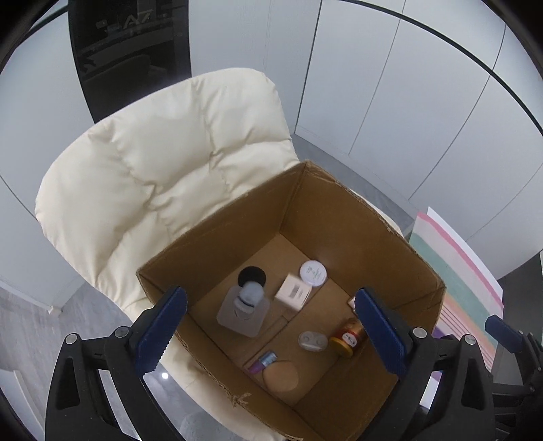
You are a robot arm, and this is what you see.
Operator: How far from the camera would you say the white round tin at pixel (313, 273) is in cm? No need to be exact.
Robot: 41
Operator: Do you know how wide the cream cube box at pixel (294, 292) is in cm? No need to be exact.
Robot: 5
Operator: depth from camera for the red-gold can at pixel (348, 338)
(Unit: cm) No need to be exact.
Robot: 32
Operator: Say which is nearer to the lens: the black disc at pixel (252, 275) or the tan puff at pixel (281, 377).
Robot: tan puff
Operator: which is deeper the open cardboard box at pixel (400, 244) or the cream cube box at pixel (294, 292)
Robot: cream cube box
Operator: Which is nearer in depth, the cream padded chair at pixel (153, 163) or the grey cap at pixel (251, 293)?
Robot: cream padded chair
